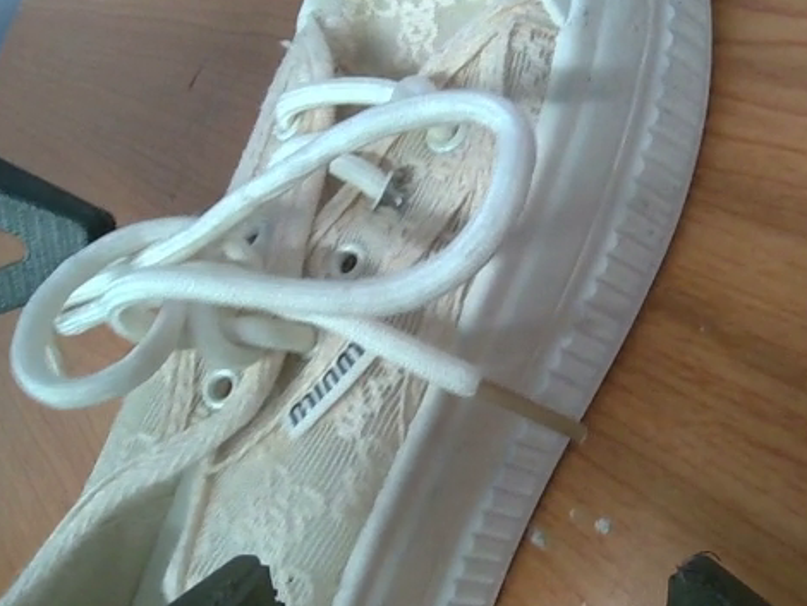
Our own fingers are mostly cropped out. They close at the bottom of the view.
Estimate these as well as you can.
Query: Would the hand remain short of the shoe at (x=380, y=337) following a 5 cm forward move along its axis? Reply YES or NO.
Result: NO
Query: am i left of the shoe
Reply YES or NO.
Result: NO
